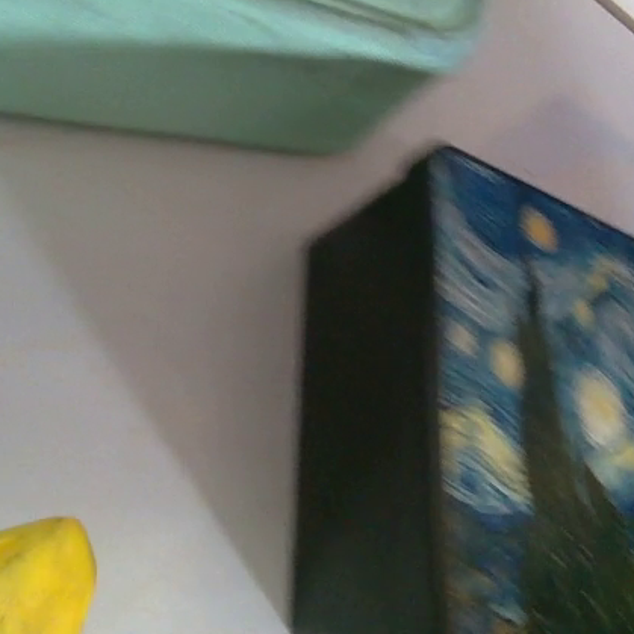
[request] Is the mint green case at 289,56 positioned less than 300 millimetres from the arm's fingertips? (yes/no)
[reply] yes
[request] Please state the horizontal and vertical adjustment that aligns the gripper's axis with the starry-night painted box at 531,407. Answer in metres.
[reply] 0.049 metres to the right, 0.045 metres down
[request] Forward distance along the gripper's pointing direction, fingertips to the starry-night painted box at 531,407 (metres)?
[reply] approx. 0.102 metres
